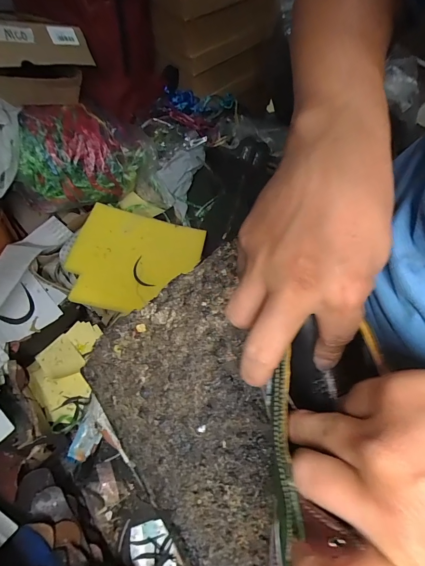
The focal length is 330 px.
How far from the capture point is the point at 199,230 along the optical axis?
2.477ft

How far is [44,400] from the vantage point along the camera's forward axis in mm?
723

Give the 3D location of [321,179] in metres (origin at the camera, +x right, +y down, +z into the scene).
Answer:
(0.058, -0.055, 0.174)

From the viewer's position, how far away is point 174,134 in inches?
31.01

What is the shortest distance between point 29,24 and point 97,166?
9.58 inches

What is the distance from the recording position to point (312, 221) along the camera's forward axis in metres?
0.17

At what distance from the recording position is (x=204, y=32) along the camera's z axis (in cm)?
74.9

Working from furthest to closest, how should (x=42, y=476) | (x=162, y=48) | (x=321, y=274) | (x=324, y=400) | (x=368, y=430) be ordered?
(x=162, y=48), (x=42, y=476), (x=324, y=400), (x=321, y=274), (x=368, y=430)

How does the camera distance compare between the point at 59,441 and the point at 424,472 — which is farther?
the point at 59,441

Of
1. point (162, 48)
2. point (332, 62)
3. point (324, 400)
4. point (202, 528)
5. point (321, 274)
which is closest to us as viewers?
point (321, 274)

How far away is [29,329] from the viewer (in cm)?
70.5

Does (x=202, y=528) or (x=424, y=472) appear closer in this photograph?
(x=424, y=472)

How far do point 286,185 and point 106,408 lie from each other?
0.889ft

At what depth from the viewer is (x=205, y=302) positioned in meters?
0.33

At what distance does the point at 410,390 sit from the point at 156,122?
782 mm

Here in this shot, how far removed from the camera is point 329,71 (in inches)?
7.71

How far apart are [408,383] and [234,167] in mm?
831

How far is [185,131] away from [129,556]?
89.6 cm

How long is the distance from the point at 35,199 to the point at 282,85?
2.806ft

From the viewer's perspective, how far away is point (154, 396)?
314 millimetres

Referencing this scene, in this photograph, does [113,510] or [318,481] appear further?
[113,510]

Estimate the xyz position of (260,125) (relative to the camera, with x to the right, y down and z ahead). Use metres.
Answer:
(0.136, -0.441, 0.912)

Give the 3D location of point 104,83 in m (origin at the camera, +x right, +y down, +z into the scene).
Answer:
(-0.240, -0.444, 0.725)
